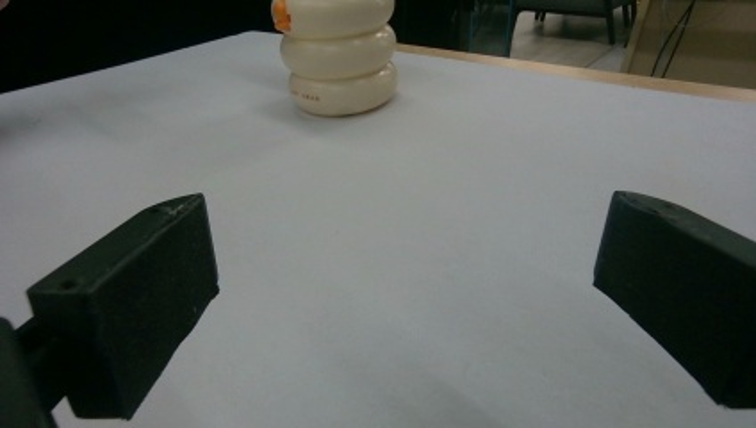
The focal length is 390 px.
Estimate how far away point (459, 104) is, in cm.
35.0
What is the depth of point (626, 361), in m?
0.142
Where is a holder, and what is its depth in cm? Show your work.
Location: (339, 56)
Endpoints: (282, 58), (391, 58)
Apparent size = 391 - 282 = 109 px
Physical size ~ 9.2 cm
Distance = focal length * physical size / apparent size = 390 * 9.2 / 109 = 32.9 cm
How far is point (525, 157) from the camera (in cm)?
26.6
